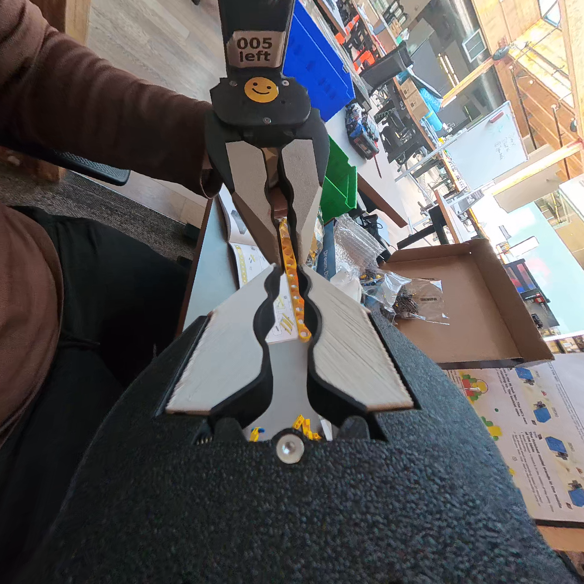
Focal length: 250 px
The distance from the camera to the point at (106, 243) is 39 cm.
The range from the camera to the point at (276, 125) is 18 cm.
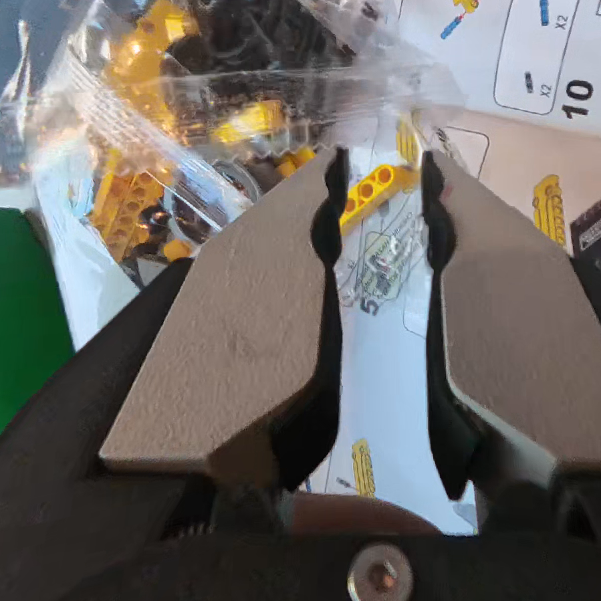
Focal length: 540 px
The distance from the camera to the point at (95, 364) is 8 cm.
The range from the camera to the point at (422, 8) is 15 cm.
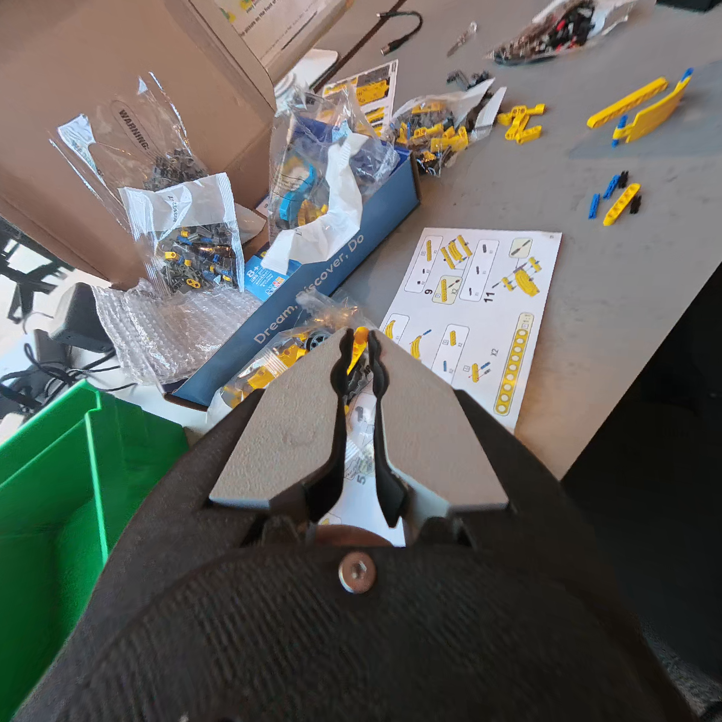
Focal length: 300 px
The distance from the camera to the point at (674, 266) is 23 cm.
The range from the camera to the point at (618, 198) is 26 cm.
